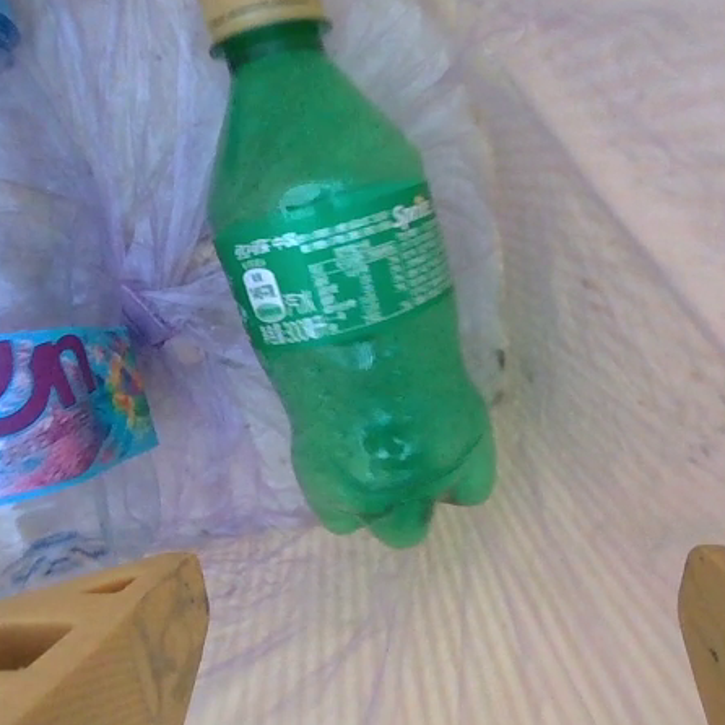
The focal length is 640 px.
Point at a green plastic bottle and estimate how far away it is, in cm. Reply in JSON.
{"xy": [330, 246], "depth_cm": 15.7}
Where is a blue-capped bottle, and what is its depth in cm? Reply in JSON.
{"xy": [34, 423], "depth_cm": 14.7}
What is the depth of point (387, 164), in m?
0.162
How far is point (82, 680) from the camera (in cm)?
6.4
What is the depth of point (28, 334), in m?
0.149
